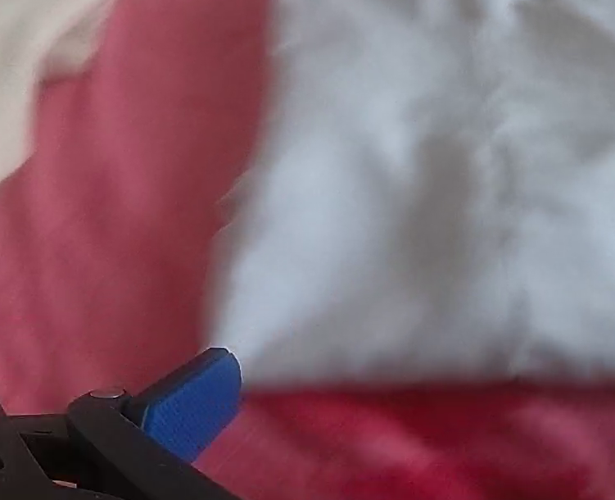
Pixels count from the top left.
[request] What distance is pixel (388, 367) from the camera at? Answer in a sentence.
[reply] The camera is separated from pixel (388, 367) by 18.4 cm.
[request] Estimate the distance that separates pixel (104, 203) and pixel (401, 431). Answer in a sentence.
[reply] As the crow flies, pixel (104, 203) to pixel (401, 431) is 15.7 cm.
[request] Can you tell how far pixel (318, 116) is from the camera? Answer in a sentence.
[reply] From the viewpoint of this photo, pixel (318, 116) is 23.9 cm away.
